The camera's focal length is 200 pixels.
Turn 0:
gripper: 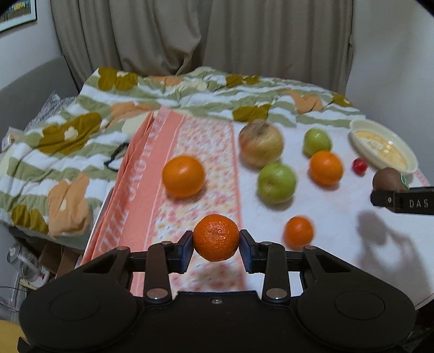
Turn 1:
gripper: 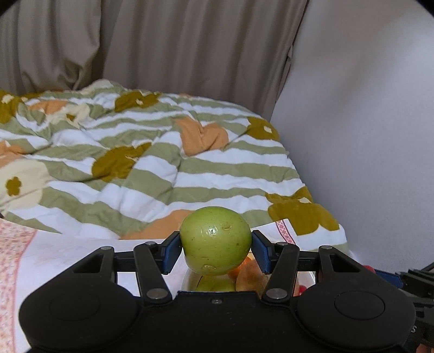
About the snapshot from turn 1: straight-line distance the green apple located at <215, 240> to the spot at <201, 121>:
83.7 cm
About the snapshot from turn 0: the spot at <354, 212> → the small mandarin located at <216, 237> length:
24.0 cm
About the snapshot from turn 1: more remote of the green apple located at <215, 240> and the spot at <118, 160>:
the spot at <118, 160>
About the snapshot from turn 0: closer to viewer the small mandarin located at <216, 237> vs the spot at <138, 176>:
the small mandarin located at <216, 237>
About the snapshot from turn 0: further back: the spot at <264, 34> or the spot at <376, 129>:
the spot at <264, 34>
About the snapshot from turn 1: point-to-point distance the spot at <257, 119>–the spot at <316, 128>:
31.6 cm
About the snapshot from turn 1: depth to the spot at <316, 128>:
86.8 cm
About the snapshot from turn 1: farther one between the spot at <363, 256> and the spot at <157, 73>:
the spot at <157, 73>
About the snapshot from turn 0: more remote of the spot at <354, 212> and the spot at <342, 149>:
the spot at <342, 149>
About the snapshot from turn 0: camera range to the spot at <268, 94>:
94.5 cm
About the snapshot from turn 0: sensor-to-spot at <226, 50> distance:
117.8 cm
